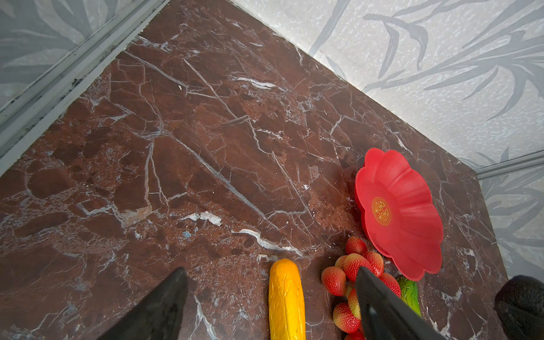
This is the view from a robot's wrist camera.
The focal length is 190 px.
Vertical direction in the photo, the yellow fruit at pixel column 286, row 295 to the gold emblem: up.
The gold emblem lies, in relation to the yellow fruit at pixel column 286, row 295, on the right side of it in the image.
toward the gold emblem, the camera-relative depth direction for the yellow fruit at pixel column 286, row 295: farther
